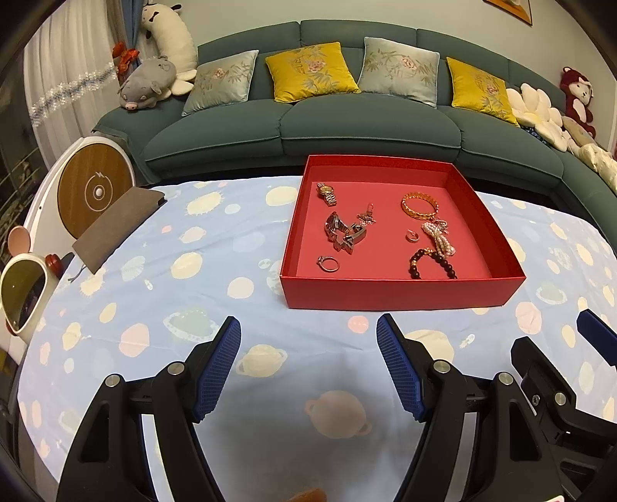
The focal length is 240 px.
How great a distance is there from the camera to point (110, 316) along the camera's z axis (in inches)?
8.78

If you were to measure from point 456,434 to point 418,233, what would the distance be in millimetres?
277

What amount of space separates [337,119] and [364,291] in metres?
0.79

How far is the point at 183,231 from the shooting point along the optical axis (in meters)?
0.32

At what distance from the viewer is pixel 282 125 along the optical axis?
79.5 centimetres

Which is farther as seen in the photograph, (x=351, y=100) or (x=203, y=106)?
(x=203, y=106)

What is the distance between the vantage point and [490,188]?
89.5 centimetres

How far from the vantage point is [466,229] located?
283 millimetres

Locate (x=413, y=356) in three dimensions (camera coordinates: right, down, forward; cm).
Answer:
(4.0, 3.7, 8.0)

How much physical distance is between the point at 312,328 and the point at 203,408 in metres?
0.15

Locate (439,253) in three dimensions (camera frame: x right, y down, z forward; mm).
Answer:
(154, -7, 254)

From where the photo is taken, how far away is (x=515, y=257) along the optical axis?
180 mm

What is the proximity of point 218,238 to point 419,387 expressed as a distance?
0.30 metres

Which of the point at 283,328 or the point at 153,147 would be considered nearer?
the point at 283,328

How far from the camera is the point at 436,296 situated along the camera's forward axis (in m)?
0.19

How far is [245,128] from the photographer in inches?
31.70

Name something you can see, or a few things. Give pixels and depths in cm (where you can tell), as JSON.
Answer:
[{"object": "gold watch", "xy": [327, 193], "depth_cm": 33.2}, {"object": "silver watch", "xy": [343, 234], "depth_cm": 28.9}, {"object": "red tray", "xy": [401, 294], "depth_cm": 19.1}, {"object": "green sofa", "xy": [347, 128], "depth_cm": 75.6}, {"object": "dark bead bracelet", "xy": [434, 263]}, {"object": "blue tablecloth", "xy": [193, 270], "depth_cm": 26.8}]

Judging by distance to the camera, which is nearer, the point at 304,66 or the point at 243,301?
the point at 243,301
